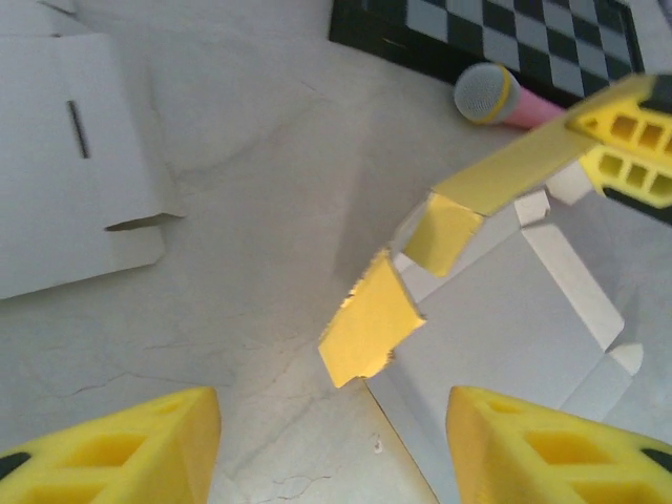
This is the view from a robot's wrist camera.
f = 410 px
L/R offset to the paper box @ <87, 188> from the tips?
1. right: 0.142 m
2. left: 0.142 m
2
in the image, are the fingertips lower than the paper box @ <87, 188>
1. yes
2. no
1
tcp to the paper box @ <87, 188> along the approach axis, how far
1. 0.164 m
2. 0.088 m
1
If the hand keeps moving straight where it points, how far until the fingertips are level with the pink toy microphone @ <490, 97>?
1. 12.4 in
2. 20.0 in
1
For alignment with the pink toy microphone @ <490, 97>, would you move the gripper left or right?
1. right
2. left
1
